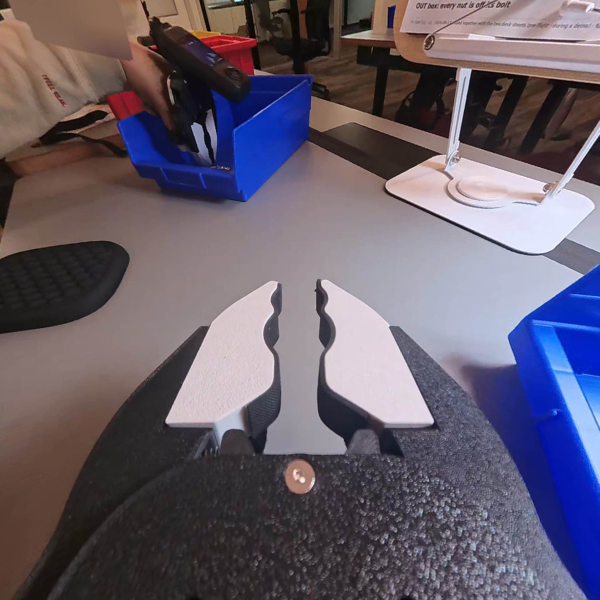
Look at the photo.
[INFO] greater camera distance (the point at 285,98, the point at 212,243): The point at 285,98.
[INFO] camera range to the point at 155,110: 0.403 m.
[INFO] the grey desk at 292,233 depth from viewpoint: 0.341 m.
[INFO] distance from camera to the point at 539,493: 0.156 m.
